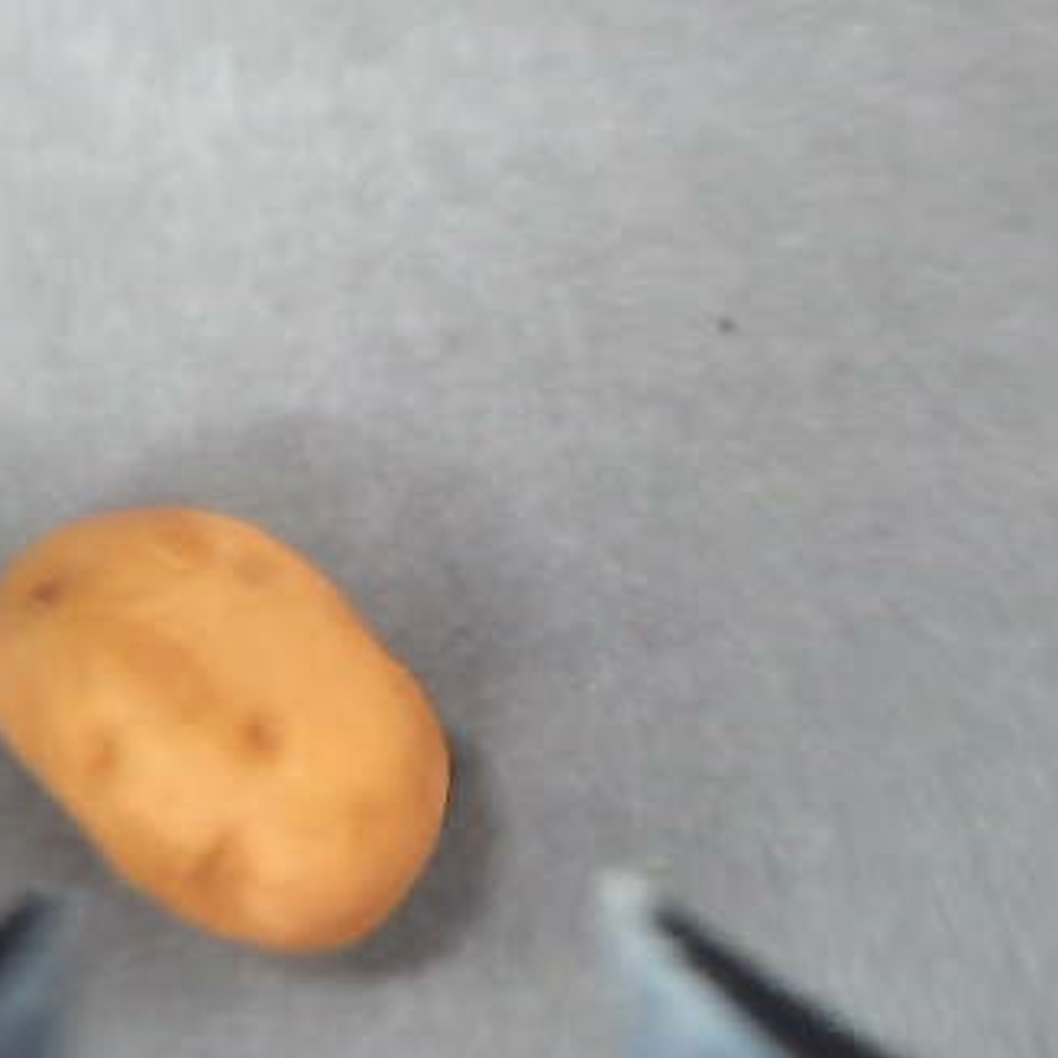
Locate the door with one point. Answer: no door in this image
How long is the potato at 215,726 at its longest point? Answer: 3.4 in
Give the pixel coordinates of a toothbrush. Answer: not in this picture
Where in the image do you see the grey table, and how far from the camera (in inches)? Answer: 855,357, 12.6 in
